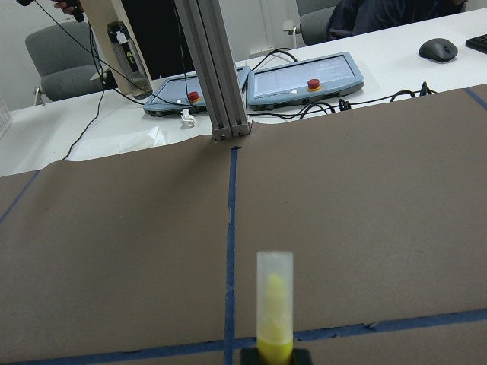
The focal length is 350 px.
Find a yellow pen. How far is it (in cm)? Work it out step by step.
Position in the image: (275, 264)
Edge pixels: (257, 307), (292, 307)
Span in pixels = 292 - 257 = 35 px
Real span ≈ 1.4 cm
Distance = focal length · real span / span in pixels = 350 · 1.4 / 35 = 14.0 cm
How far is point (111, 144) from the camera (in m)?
0.951
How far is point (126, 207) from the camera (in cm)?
54.0
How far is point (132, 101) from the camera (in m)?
1.179
